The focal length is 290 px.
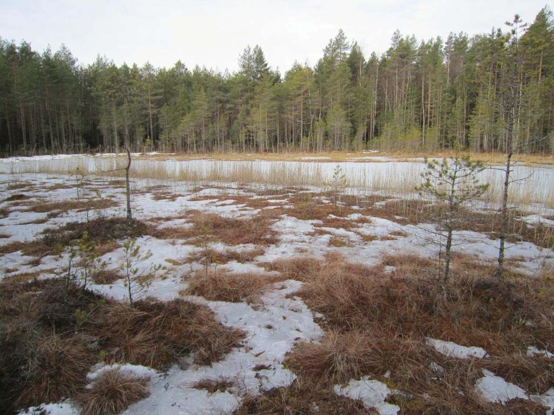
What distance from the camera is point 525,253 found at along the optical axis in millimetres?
4488

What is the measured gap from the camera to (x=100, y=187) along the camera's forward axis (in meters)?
10.8

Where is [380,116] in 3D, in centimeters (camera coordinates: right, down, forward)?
(1343, -1188, 3741)

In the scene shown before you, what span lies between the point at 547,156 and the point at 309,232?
2352 cm

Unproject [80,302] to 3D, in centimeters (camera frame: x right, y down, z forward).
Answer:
(-175, 85, 256)

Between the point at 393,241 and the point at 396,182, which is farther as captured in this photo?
the point at 396,182

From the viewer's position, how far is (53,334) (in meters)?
2.08

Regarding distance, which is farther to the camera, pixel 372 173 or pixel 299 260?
pixel 372 173

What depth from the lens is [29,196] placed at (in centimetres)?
853

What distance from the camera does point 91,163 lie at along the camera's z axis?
59.1ft

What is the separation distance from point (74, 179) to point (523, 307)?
14.5 meters

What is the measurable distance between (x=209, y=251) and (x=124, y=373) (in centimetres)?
243

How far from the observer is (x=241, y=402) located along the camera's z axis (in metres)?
1.71

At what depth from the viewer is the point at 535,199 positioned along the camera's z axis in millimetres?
7648

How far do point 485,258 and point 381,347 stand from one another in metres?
3.08

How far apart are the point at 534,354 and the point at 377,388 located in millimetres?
1259

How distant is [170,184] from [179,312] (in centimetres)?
963

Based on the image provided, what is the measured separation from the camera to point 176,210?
713 cm

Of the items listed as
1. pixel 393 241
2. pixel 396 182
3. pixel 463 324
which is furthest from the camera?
pixel 396 182

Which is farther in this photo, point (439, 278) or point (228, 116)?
point (228, 116)

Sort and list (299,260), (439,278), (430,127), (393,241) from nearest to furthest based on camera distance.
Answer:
(439,278), (299,260), (393,241), (430,127)

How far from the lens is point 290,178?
36.9 ft

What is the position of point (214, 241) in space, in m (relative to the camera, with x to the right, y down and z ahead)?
(-1.05, 0.58, 4.82)
